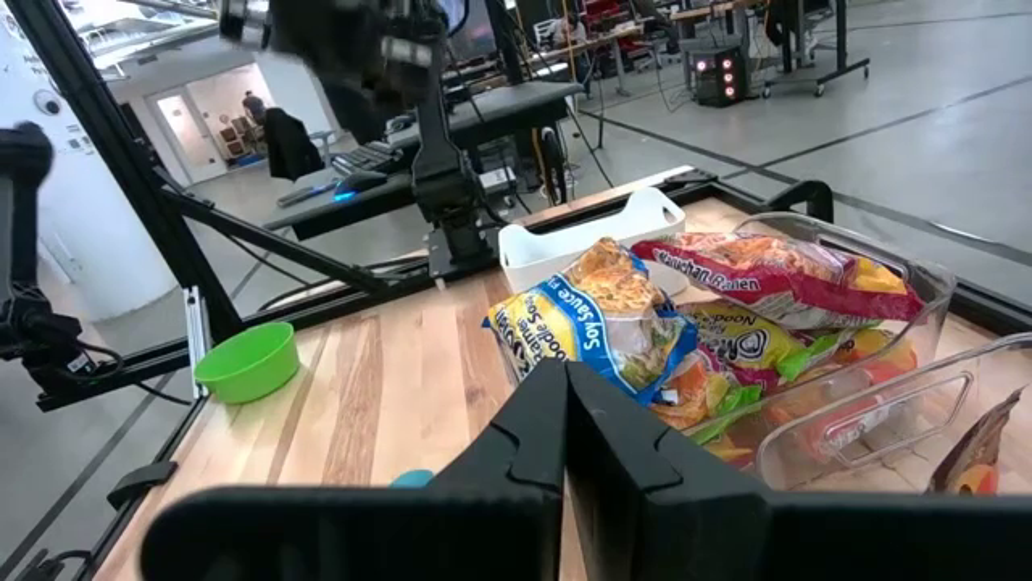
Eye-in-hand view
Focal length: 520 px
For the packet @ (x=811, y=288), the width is 4.5 centimeters.
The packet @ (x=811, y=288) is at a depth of 28.0 centimeters.
